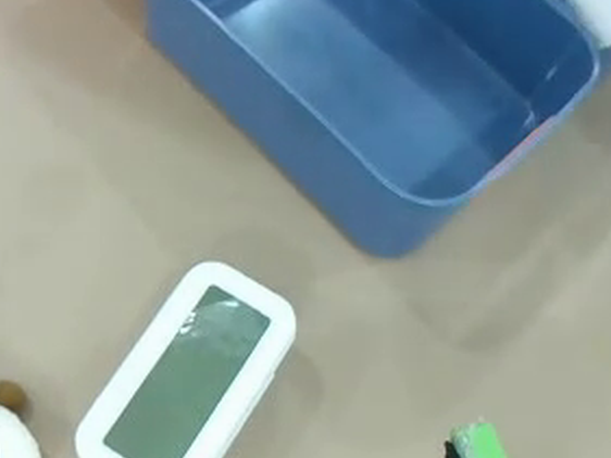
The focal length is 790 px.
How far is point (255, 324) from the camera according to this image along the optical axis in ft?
1.412

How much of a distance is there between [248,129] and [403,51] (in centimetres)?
14.1

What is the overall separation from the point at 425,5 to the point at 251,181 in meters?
0.207

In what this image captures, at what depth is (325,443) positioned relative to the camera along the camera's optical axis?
454mm

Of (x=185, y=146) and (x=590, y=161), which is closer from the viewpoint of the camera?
(x=185, y=146)

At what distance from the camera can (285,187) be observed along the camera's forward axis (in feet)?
1.713

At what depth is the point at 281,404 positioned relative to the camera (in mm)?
460

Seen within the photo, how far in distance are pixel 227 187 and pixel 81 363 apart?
150 millimetres

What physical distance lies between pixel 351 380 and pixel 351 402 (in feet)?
0.045

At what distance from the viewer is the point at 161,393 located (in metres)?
0.406

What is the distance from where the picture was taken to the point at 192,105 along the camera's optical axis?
21.18 inches

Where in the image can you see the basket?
(292,70)

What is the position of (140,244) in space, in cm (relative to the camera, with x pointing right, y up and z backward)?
(-10.4, -0.9, -48.8)

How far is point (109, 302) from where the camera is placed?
0.469 metres

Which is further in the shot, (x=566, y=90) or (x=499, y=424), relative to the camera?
(x=566, y=90)

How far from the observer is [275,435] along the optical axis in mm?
451

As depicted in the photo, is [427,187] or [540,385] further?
[427,187]

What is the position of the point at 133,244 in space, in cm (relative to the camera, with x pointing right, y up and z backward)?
(-10.8, -0.9, -48.7)
